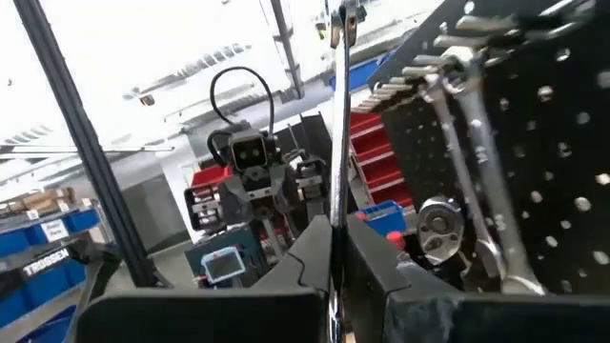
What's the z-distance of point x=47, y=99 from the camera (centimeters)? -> About 342.9 centimeters.
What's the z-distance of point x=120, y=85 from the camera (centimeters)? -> About 366.3 centimeters.
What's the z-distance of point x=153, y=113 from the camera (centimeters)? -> About 417.3 centimeters.
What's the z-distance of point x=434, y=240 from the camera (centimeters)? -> About 24.8 centimeters.
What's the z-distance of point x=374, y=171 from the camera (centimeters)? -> About 332.7 centimeters.
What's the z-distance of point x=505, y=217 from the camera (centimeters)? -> About 13.5 centimeters.
